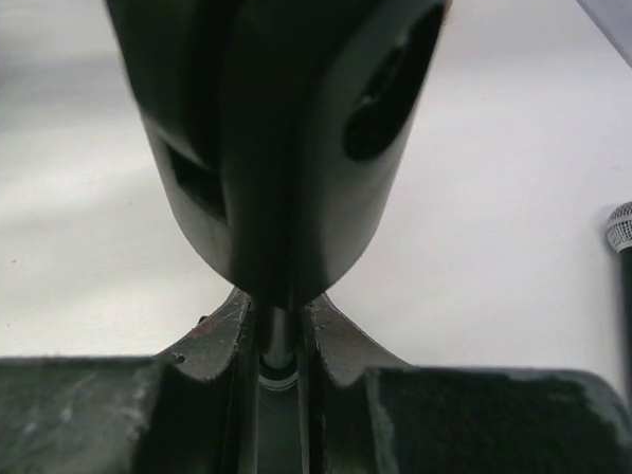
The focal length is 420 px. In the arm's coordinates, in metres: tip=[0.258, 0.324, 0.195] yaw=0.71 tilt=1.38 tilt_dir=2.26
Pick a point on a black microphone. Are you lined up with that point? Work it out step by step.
Black microphone: at (618, 230)
Spot straight below the gripper: (262, 368)
Offset right in the picture ≈ 0.295 m
Offset up in the picture ≈ 0.109 m
Picture right, in the arm's axes = (cos(yaw), sin(yaw)) = (cos(0.71), sin(0.71)) = (0.758, 0.652)
Picture up, in the arm's axes = (-sin(yaw), cos(yaw)) = (-0.652, 0.758)
Move = offset right * picture right + offset up * picture up = 0.295 * (0.758, 0.652) + 0.109 * (-0.652, 0.758) = (0.153, 0.275) m
Target = tip + move = (0.258, 0.324) + (0.153, 0.275) = (0.411, 0.599) m
Distance to move = sqrt(0.153^2 + 0.275^2) = 0.315 m
Lined up (within 0.02 m)? 0.315 >= 0.02, so no
